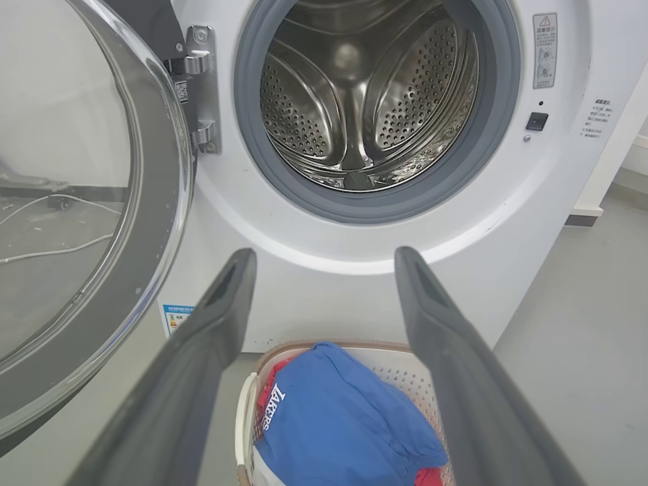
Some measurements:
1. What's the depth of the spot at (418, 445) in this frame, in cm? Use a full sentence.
The estimated depth of the spot at (418, 445) from the camera is 47.6 cm.
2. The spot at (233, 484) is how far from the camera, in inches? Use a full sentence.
From the lens, the spot at (233, 484) is about 19.7 in away.
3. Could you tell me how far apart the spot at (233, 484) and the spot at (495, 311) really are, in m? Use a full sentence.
Between the spot at (233, 484) and the spot at (495, 311), the distance is 0.493 m.
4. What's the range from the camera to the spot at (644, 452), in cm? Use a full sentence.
The spot at (644, 452) is at a depth of 58.5 cm.
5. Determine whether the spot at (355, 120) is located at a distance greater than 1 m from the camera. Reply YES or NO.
NO
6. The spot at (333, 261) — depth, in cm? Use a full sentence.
The z-distance from the camera to the spot at (333, 261) is 55.1 cm.
